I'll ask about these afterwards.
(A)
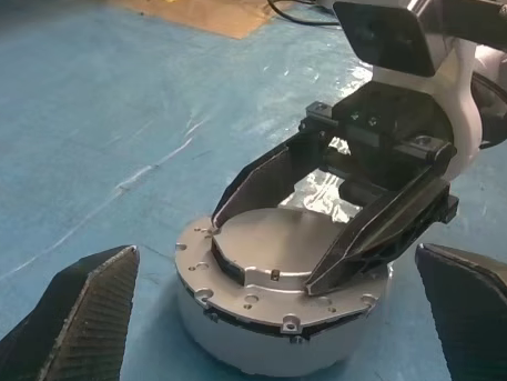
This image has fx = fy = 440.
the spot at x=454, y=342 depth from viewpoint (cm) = 9
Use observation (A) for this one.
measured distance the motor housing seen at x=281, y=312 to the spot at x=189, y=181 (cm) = 16
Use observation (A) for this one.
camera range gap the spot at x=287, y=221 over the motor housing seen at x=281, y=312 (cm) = 4
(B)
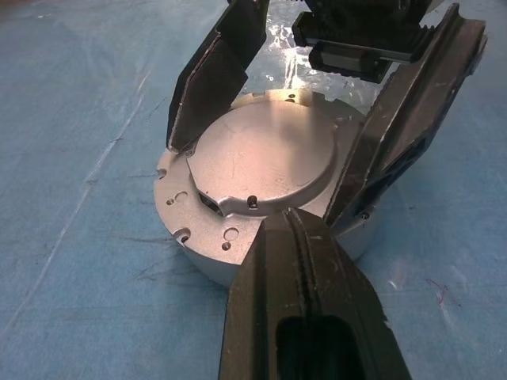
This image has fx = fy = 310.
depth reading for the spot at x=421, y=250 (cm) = 12
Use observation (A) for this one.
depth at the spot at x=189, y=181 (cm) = 30
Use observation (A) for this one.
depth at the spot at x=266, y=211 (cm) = 21
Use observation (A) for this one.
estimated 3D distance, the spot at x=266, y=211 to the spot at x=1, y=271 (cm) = 13
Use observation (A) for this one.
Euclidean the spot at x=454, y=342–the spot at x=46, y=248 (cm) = 20
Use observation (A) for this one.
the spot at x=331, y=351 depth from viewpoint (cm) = 17
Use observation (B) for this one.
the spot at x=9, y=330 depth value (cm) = 13
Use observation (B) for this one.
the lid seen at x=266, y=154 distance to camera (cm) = 11
